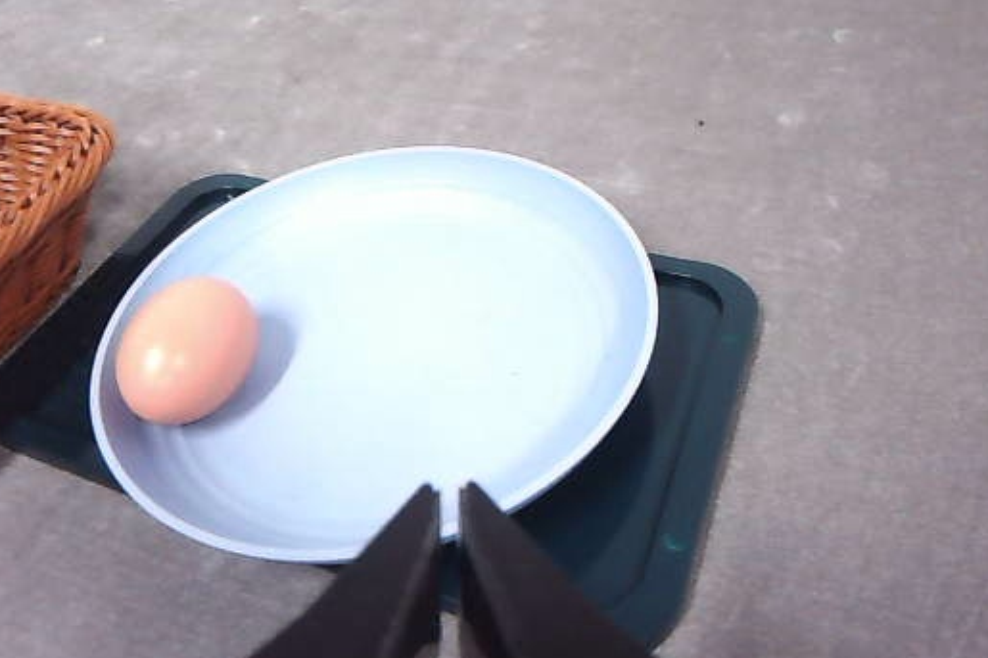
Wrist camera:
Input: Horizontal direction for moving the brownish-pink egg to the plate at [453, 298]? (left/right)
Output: right
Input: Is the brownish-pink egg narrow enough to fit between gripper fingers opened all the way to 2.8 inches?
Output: yes
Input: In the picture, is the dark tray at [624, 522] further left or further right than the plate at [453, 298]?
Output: right
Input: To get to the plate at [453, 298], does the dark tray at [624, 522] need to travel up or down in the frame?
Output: up
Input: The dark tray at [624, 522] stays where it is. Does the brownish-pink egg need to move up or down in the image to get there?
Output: down
